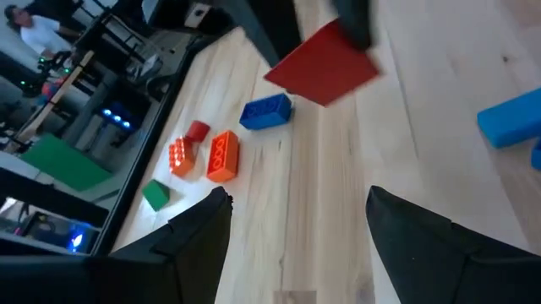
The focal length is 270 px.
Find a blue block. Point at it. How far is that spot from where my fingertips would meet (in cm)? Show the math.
Where the fingertips would meet: pixel (298, 202), depth ≈ 11.0 cm
Blue block: pixel (267, 112), depth ≈ 33.8 cm
Ahead = object depth - fingertip depth = 33.8 - 11.0 = 22.8 cm
Right of the fingertips ≈ -1.7 cm
Down from the fingertips ≈ -7.1 cm
Total distance = √(ahead² + right² + down²) = √(22.8² + (-1.7)² + (-7.1)²) = 23.9 cm
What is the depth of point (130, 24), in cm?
480.3
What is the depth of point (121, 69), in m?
4.300
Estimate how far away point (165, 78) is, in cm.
64.0
